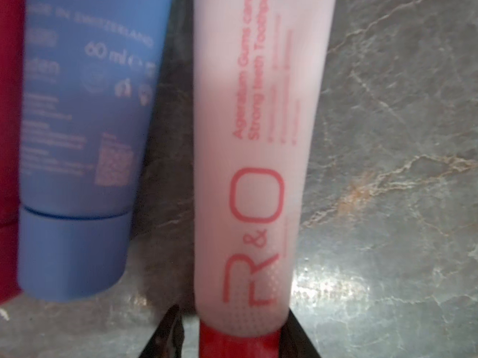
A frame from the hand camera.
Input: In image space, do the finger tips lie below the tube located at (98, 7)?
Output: Yes.
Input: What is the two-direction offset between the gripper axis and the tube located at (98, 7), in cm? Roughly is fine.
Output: Left: 3 cm; up: 10 cm.
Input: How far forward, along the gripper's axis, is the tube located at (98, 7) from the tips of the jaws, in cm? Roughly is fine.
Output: 1 cm.
